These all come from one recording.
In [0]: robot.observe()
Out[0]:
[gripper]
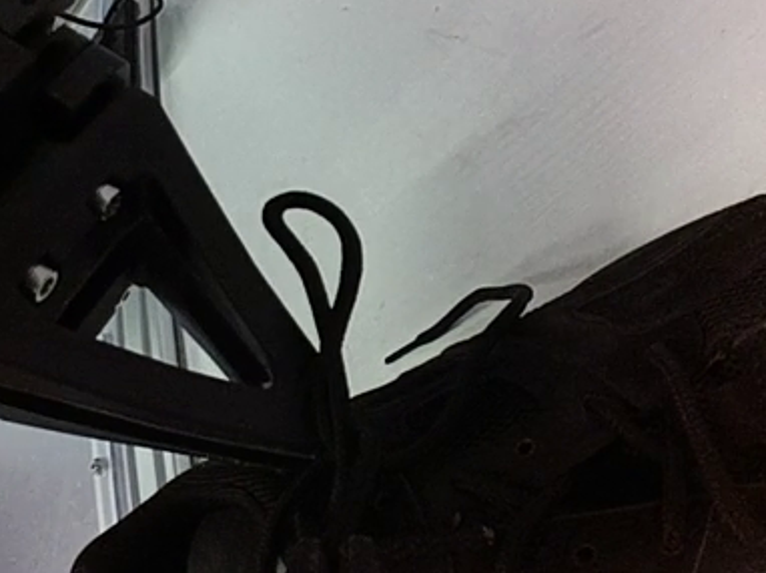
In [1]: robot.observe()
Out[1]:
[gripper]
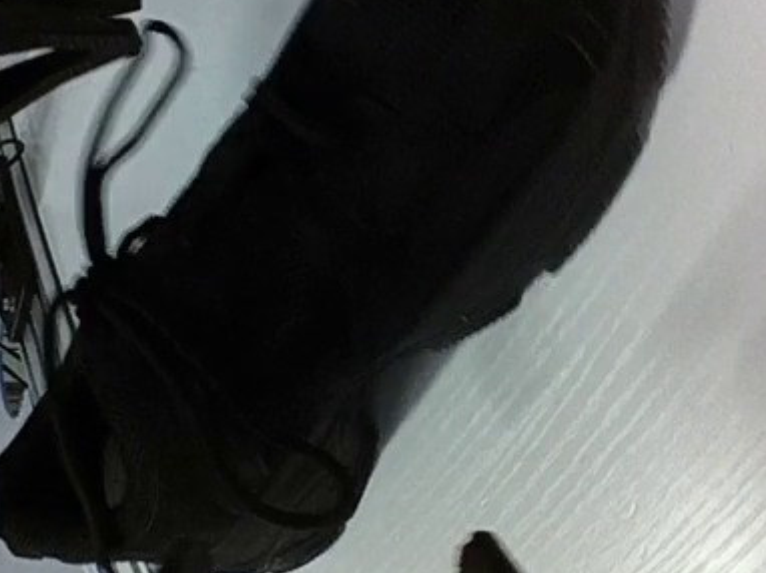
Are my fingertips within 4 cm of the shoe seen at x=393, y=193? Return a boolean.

False

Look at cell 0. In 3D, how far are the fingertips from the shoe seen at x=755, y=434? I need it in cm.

7.2 cm.

